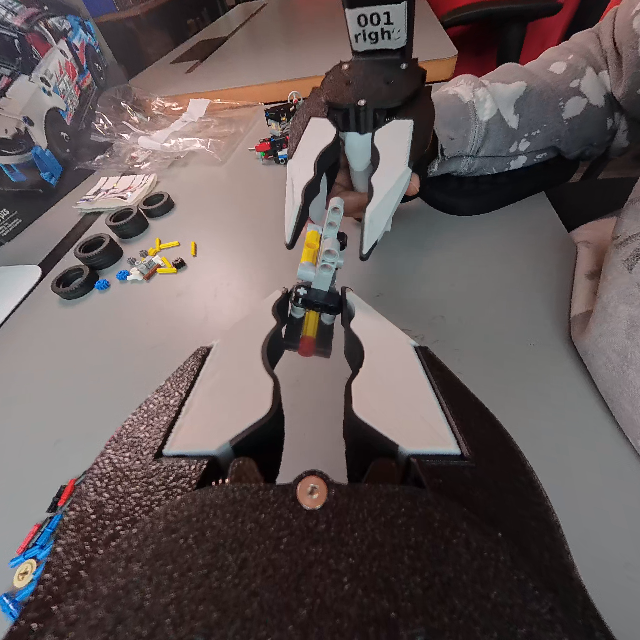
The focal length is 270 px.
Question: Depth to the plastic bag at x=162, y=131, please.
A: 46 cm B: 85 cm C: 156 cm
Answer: A

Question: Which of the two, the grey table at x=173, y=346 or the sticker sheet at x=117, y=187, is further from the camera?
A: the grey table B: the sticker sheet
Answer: B

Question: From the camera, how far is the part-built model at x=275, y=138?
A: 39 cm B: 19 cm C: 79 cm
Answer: A

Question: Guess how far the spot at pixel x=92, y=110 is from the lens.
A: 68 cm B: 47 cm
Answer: B

